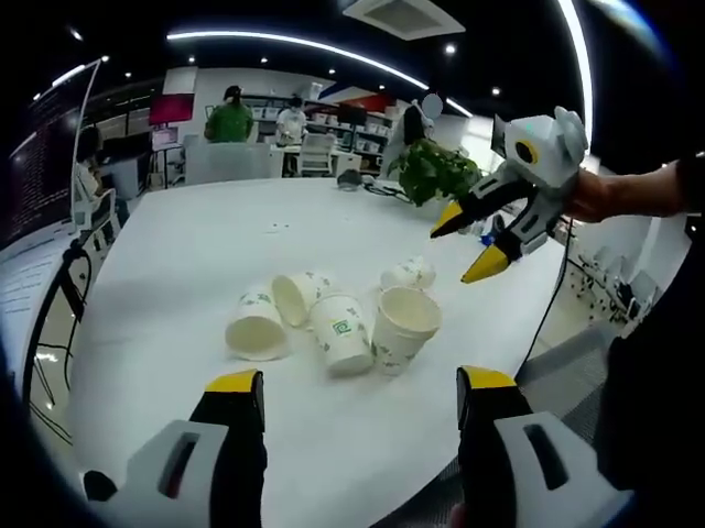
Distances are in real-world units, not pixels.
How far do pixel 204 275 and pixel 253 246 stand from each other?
0.468ft

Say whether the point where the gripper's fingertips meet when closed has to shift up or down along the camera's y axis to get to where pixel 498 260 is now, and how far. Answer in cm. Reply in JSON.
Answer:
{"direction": "up", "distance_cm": 5.4}

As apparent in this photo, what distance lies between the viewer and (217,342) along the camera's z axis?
0.257 m

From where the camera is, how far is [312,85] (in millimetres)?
4029

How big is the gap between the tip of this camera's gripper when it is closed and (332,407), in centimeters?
15.0

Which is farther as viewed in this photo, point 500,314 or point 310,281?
point 500,314

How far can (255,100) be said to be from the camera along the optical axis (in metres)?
3.551

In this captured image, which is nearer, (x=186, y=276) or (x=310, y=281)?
(x=310, y=281)

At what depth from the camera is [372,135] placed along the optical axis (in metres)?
4.955

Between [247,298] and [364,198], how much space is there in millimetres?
805

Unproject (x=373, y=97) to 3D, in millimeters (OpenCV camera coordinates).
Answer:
(407, -4430, 5026)

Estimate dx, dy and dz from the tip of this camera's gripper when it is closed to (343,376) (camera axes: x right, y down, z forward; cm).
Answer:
(-1.7, 8.9, 13.8)

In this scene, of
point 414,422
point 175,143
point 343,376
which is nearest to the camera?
point 414,422

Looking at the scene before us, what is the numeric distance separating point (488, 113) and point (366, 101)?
320.3 cm

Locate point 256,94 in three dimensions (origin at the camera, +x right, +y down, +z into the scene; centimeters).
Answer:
(-209.8, -347.5, 346.6)

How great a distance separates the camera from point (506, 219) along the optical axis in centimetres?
141.8

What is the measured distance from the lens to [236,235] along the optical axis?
507mm

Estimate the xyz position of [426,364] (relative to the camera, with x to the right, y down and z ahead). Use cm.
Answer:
(9.6, 14.3, 29.7)

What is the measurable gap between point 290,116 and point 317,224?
3.749 m

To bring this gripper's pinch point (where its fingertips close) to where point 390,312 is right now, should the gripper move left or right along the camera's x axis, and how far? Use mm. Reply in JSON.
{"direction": "right", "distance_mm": 39}

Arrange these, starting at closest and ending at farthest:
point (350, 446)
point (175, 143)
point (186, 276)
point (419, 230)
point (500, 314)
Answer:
1. point (350, 446)
2. point (186, 276)
3. point (500, 314)
4. point (419, 230)
5. point (175, 143)

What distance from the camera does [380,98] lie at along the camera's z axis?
16.836ft

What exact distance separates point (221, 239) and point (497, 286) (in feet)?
2.290

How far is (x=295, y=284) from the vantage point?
295mm

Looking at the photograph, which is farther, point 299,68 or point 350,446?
point 299,68

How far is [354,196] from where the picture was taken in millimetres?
992

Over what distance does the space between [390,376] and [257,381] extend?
222 millimetres
